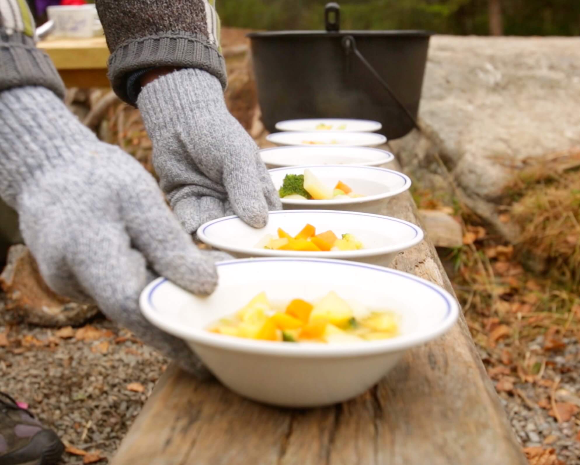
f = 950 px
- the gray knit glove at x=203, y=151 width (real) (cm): 8.5
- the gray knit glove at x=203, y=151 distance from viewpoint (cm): 81.9
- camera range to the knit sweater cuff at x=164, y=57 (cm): 85.5
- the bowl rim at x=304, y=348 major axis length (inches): 7.1
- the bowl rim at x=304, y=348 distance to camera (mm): 544
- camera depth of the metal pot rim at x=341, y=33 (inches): 53.5
